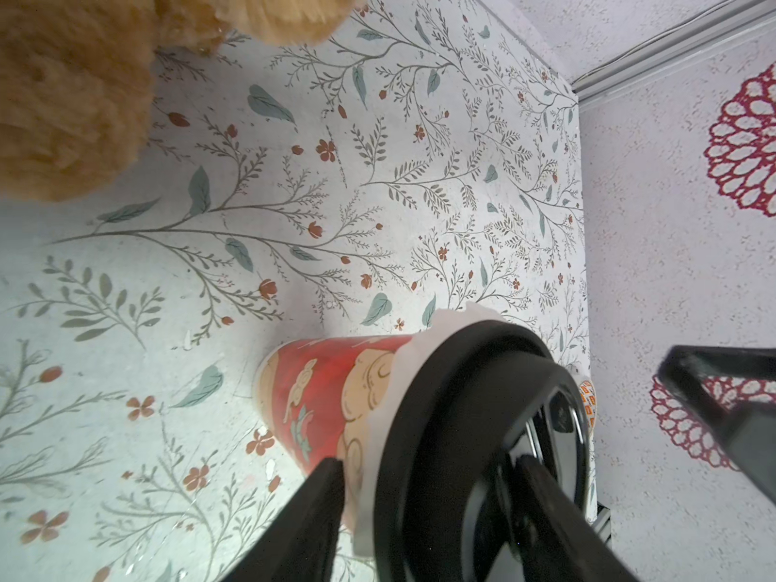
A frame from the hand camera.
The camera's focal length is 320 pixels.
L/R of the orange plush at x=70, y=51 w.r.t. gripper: left
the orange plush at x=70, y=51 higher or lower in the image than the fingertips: higher
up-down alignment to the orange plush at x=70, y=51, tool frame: up: 10.7 cm
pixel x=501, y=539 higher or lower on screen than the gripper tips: lower
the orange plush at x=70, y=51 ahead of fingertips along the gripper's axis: 7.5 cm
